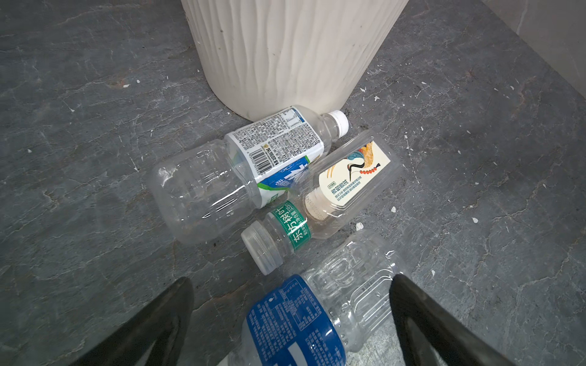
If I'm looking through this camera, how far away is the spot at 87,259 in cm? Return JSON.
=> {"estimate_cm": 17.6}
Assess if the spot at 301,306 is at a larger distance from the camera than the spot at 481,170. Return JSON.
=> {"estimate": false}
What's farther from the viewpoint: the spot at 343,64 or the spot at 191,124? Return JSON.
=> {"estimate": "spot at 191,124"}
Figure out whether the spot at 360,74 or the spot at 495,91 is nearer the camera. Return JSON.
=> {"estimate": "spot at 360,74"}
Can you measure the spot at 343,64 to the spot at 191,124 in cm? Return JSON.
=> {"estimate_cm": 18.2}
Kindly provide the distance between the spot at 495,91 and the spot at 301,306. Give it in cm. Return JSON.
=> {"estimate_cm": 50.9}
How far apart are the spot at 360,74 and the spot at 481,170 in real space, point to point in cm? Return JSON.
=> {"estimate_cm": 23.0}
